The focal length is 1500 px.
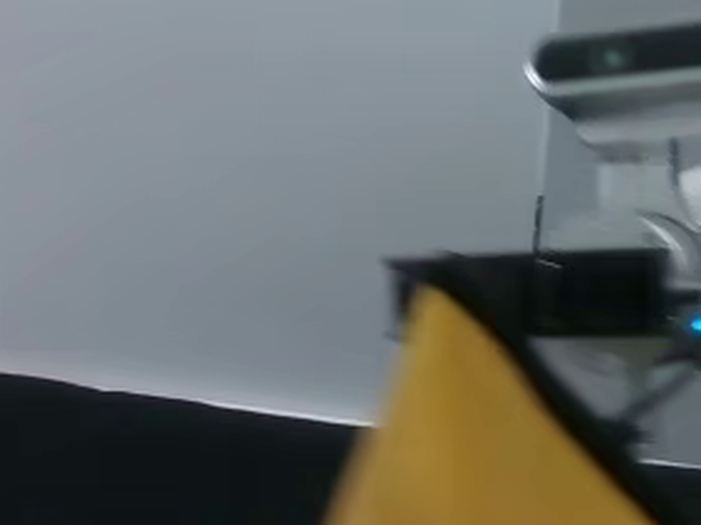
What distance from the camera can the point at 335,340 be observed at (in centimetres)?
97.4

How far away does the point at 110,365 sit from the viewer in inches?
38.68

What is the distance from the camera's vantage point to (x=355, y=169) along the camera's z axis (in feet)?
3.088

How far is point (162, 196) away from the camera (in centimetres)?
94.7

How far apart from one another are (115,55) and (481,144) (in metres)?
0.234

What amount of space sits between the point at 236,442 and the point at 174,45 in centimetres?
24.6

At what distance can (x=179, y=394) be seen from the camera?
3.242ft

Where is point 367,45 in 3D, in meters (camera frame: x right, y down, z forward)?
(0.011, -0.133, 0.918)

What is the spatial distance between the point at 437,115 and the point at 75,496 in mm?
314

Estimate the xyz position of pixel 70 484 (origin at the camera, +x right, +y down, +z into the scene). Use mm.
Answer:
(-157, 124, 855)

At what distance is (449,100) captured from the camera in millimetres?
929

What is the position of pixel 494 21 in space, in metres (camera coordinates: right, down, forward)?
(0.088, -0.148, 0.916)

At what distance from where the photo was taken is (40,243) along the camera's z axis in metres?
0.957

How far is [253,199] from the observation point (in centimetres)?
94.7

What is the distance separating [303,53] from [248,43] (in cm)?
3.4

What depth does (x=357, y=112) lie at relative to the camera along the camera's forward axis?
931 millimetres

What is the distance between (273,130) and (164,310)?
139 mm

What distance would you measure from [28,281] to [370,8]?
0.918 ft
